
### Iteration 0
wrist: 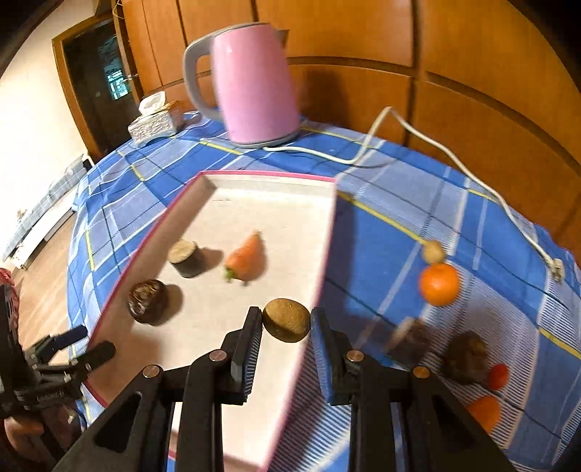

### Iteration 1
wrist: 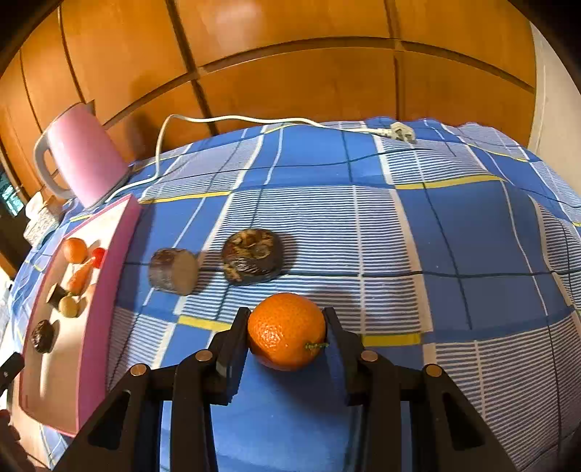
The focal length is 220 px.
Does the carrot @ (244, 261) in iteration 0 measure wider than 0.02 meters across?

Yes.

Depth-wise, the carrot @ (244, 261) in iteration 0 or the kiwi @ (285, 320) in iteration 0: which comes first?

The kiwi is closest.

